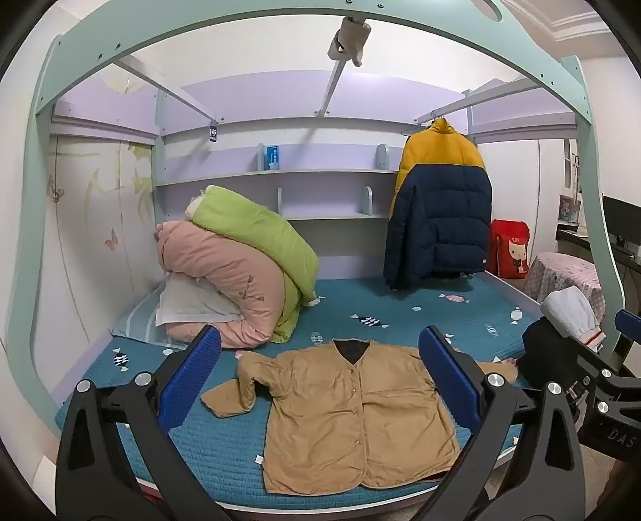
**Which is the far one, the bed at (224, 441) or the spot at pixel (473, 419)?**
The bed at (224, 441), by depth.

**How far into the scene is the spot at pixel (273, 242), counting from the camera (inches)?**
Looks like 36.8 inches.

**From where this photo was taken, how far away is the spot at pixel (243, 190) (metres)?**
That's 1.242 metres.

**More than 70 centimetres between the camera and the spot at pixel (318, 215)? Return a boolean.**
True

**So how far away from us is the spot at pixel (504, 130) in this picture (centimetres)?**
Its depth is about 91.4 centimetres.

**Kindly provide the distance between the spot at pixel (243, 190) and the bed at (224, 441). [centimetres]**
115.6 centimetres

